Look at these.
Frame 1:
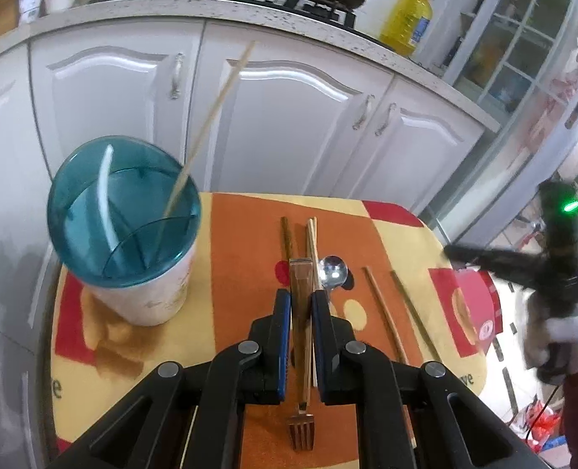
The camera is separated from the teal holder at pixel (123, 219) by 197 mm.
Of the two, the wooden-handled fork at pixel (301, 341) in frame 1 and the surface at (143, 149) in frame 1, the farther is the surface at (143, 149) in frame 1.
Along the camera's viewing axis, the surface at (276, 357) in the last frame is 77 mm out.
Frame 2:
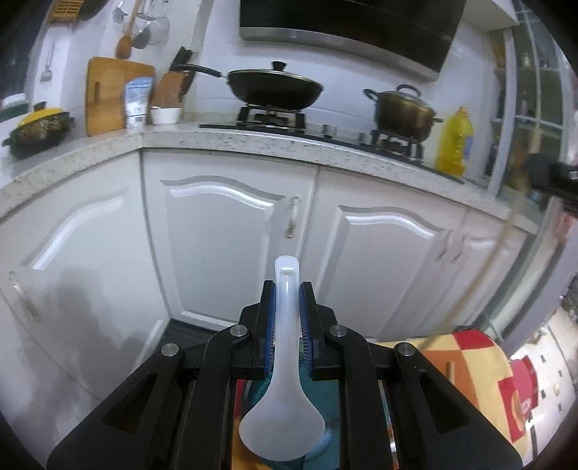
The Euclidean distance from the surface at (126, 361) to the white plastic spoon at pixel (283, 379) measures 673 mm.
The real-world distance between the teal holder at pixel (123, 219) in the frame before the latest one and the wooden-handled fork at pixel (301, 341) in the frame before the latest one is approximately 184 mm.
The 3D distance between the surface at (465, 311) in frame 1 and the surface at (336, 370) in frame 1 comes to 419 mm.
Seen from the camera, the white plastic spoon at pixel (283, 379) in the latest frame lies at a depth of 102 mm.
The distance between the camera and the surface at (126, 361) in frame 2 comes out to 463 mm.
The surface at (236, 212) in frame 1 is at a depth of 350 mm.
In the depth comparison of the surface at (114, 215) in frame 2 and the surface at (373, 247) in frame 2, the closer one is the surface at (114, 215) in frame 2.
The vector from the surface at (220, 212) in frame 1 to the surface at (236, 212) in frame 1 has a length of 24 mm.
